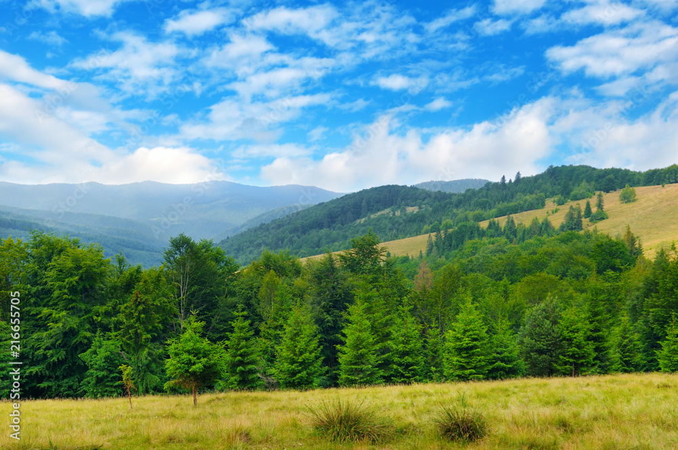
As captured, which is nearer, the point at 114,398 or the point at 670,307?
the point at 114,398

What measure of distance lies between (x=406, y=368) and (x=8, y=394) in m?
35.2

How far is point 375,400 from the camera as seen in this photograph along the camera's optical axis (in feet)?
47.2

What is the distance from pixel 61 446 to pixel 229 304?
39.6 metres

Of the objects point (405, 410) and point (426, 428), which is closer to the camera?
point (426, 428)

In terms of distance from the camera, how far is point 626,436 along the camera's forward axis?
8125 mm

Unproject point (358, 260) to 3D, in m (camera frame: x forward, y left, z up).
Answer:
(56.50, -2.91, -5.37)

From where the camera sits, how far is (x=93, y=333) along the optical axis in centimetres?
3584

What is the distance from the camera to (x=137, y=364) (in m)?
35.0

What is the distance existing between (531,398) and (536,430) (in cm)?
519

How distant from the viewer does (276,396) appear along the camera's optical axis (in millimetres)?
18031

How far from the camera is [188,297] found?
46.1 m

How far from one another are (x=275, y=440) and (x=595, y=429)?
7.67 metres

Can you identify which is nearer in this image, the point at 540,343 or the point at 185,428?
the point at 185,428

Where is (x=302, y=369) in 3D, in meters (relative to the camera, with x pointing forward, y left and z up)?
(33.16, 3.27, -12.81)

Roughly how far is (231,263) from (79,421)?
43.5m

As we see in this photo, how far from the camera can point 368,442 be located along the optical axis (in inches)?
352

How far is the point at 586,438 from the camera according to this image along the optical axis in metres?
8.25

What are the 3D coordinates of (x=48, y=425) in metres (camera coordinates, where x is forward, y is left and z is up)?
(10.96, 8.50, -5.88)

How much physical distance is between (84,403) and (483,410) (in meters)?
17.9

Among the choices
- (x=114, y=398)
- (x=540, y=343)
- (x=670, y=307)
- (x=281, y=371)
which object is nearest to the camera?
(x=114, y=398)

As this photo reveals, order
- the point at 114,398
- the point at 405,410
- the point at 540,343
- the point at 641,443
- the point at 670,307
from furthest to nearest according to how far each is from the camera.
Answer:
the point at 670,307, the point at 540,343, the point at 114,398, the point at 405,410, the point at 641,443

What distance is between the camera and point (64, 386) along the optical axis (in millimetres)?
33406
